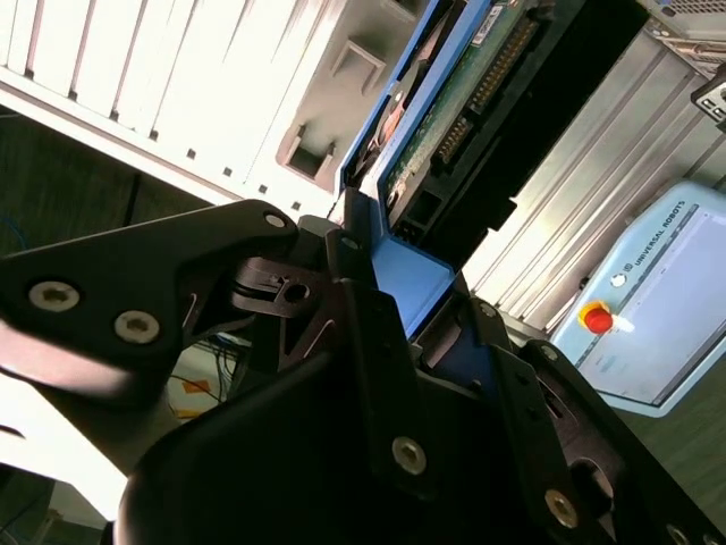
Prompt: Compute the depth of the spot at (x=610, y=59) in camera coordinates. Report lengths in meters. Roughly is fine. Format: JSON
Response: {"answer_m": 0.10}

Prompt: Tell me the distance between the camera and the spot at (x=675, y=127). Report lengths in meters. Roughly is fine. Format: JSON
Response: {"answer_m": 0.46}

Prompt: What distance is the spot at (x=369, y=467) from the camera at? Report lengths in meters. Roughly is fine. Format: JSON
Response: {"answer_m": 0.06}

